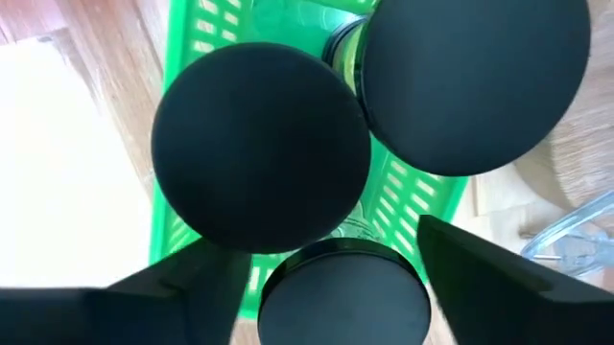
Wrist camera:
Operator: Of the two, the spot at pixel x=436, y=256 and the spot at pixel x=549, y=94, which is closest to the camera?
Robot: The spot at pixel x=549, y=94.
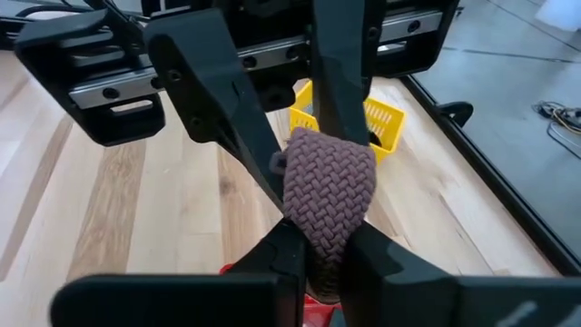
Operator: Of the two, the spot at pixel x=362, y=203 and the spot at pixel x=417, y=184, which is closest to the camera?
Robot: The spot at pixel x=362, y=203.
